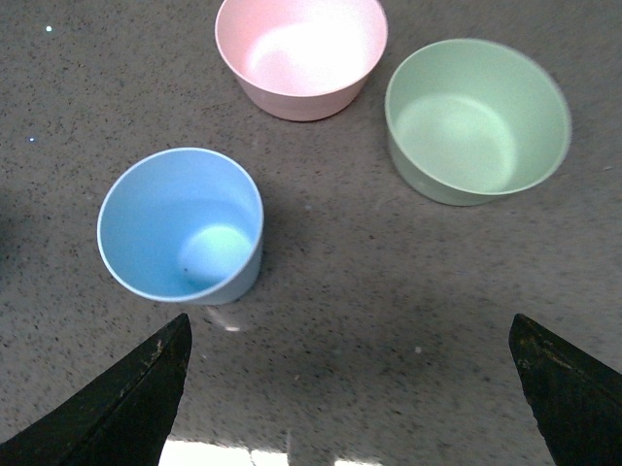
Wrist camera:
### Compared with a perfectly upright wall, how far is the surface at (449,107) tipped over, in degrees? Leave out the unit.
71

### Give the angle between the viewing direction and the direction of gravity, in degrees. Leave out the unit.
20

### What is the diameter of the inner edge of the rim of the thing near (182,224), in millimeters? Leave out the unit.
72

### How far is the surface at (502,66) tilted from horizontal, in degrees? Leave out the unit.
68

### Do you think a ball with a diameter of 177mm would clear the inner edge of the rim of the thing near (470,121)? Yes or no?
no

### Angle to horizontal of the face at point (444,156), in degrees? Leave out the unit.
2

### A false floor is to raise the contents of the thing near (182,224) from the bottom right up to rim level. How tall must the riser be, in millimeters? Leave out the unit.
79

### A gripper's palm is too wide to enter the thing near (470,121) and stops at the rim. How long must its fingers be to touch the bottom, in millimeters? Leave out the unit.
45

